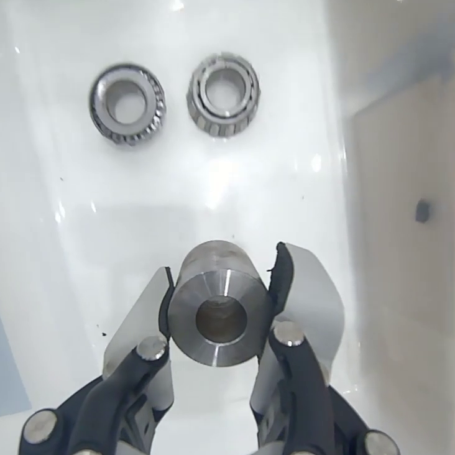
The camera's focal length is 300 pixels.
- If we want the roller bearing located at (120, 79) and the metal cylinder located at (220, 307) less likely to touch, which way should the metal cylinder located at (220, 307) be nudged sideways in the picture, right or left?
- Right.
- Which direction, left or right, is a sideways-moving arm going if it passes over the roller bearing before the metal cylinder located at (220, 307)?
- Right.
